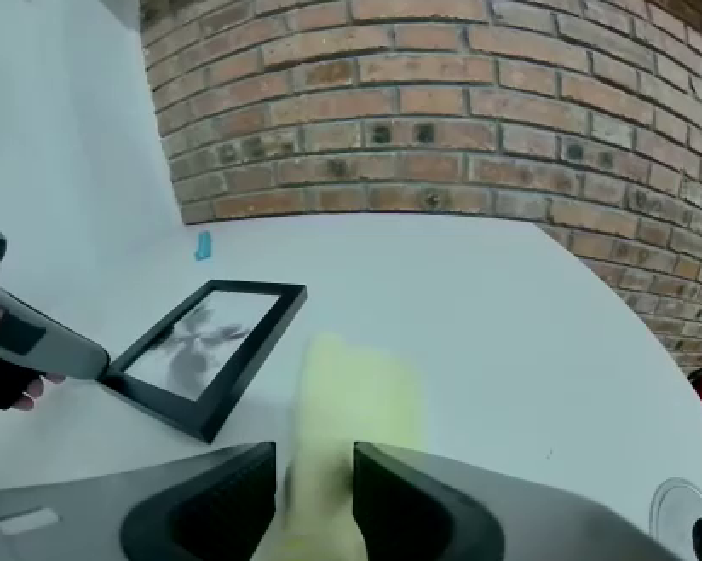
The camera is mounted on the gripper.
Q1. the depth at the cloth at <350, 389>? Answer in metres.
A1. Around 0.125 m

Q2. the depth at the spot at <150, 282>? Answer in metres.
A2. Around 0.293 m

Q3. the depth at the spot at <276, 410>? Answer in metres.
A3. Around 0.125 m

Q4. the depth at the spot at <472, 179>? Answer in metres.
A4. Around 0.456 m

